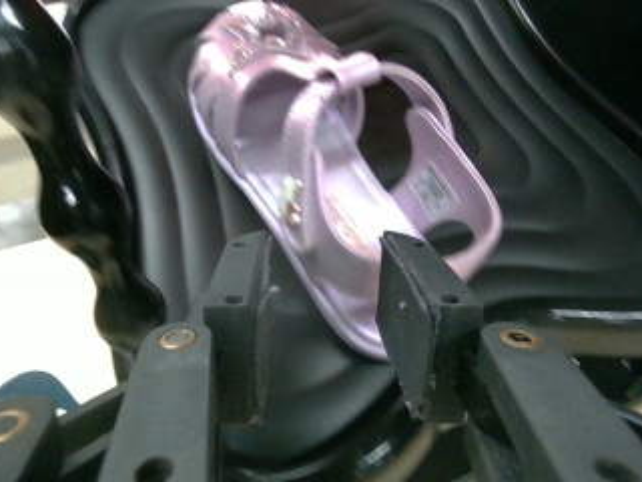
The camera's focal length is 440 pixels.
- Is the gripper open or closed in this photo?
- Open
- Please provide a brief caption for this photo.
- Gripper reaching towards a child's pink sandal
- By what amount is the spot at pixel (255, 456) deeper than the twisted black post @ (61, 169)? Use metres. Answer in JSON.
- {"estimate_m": 0.071}
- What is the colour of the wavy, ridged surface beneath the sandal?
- Black
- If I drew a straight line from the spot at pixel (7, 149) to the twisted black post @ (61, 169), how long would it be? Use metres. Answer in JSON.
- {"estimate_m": 1.396}
